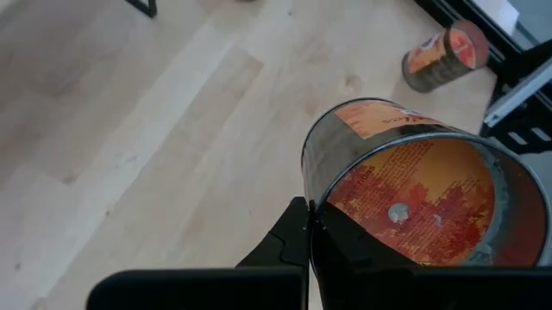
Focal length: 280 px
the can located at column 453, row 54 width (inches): 2.7
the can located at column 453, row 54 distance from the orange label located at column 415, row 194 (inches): 13.7
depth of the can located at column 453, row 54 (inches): 14.9
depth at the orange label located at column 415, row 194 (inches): 4.9
